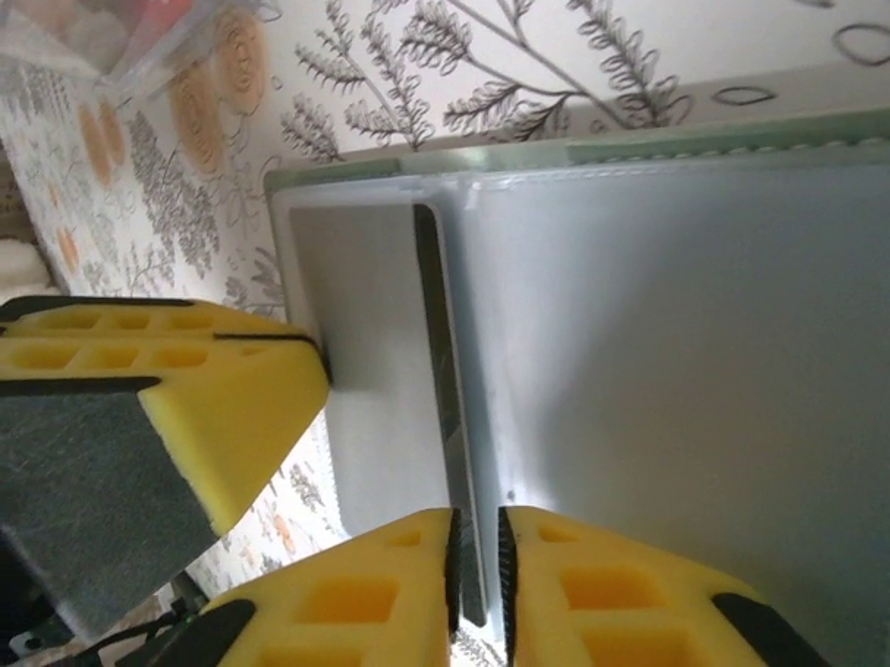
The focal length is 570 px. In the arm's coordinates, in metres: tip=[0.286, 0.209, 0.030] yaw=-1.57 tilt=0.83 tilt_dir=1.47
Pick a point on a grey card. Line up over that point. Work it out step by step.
Grey card: at (368, 332)
Where the gripper would land: (541, 491)
Gap right in the image ≈ -0.049 m
Gap up in the image ≈ 0.017 m
Image right, in the arm's axes = (cos(yaw), sin(yaw)) = (cos(-1.57), sin(-1.57)) = (0.001, -1.000)
Image up, in the arm's axes = (-sin(yaw), cos(yaw)) = (1.000, 0.001)
Move = gap right × image right + gap up × image up = -0.049 × (0.001, -1.000) + 0.017 × (1.000, 0.001) = (0.017, 0.049) m
Target = tip + move = (0.286, 0.209) + (0.017, 0.049) = (0.303, 0.258) m
Length of the move = √(0.017² + 0.049²) = 0.052 m
Lined up before moving (within 0.02 m)? 0.052 ≥ 0.02, so no
